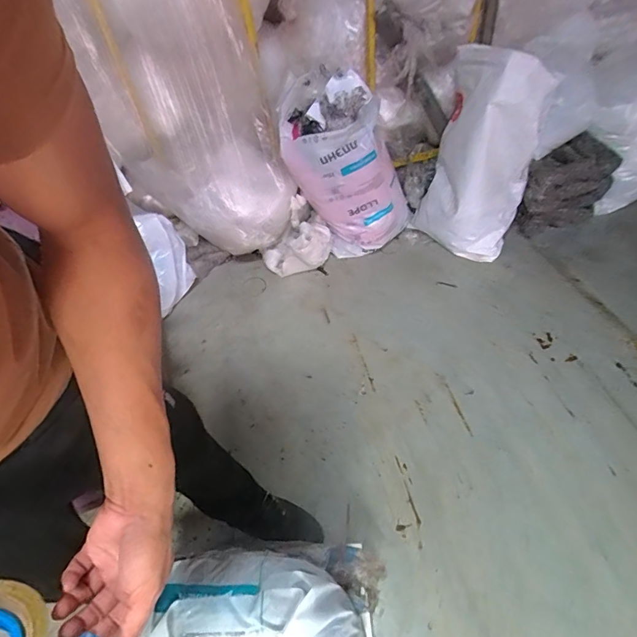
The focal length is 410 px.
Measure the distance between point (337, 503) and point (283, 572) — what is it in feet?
2.31

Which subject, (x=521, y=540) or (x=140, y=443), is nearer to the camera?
(x=140, y=443)

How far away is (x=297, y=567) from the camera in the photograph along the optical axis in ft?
1.81

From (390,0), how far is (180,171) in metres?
1.00

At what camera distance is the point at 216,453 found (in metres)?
0.83

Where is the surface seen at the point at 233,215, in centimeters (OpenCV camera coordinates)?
(-30.9, -37.3, 150.5)

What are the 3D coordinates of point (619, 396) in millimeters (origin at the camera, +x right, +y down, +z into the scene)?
(972, 253, 1337)

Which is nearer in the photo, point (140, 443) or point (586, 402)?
point (140, 443)

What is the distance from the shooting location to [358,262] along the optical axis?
69.47 inches

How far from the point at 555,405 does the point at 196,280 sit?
1.42 meters

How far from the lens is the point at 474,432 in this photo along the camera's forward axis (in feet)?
4.24

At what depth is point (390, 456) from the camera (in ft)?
4.13

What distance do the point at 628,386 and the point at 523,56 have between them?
3.599 ft

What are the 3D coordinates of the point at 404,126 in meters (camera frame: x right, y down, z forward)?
(0.374, -0.832, 1.796)

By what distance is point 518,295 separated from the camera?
1.63m

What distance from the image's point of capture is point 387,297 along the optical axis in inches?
63.26

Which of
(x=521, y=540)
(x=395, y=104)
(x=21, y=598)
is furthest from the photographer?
(x=395, y=104)

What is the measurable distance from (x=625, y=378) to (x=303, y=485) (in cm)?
110.6

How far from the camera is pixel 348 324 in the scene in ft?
5.17

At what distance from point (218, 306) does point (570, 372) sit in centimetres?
131.5

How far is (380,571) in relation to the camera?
99.7 cm

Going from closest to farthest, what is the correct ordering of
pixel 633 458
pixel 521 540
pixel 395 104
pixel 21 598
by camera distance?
pixel 21 598 → pixel 521 540 → pixel 633 458 → pixel 395 104

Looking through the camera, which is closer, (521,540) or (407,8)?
(521,540)
